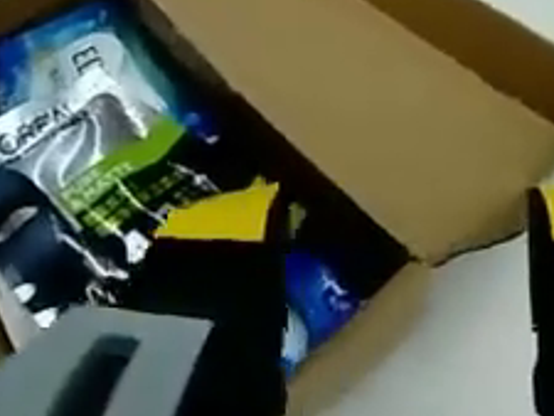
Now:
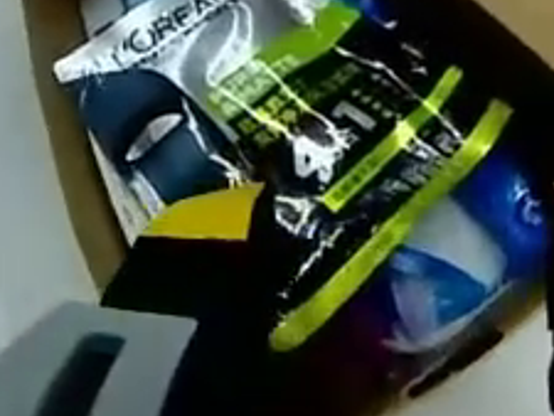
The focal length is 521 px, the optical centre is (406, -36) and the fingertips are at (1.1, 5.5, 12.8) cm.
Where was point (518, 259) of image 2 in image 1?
[317, 335]
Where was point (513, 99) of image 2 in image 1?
[306, 204]
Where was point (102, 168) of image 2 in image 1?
out of view
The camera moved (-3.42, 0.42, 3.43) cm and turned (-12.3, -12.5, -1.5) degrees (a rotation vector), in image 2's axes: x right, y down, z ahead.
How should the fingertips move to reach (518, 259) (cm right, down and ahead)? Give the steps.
In image 1: (317, 335)
Lens distortion: too large to triangulate
Estimated depth ≈ 14.5 cm
Right of the camera ≈ 3.6 cm
Down from the camera ≈ 9.5 cm
From the fingertips = (right, down, depth) − fingertips = (3.6, 9.5, 14.5) − (1.1, 5.5, 12.8) = (2.5, 4.0, 1.7) cm
If I closed now, would that point be between the fingertips? no
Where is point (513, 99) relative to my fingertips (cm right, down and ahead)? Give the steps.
In image 1: (306, 204)
Lens distortion: too large to triangulate
Estimated depth ≈ 17.2 cm
Right of the camera ≈ 3.7 cm
Down from the camera ≈ 4.7 cm
From the fingertips = (right, down, depth) − fingertips = (3.7, 4.7, 17.2) − (1.1, 5.5, 12.8) = (2.6, -0.8, 4.4) cm
If I closed now, would that point be between the fingertips? no
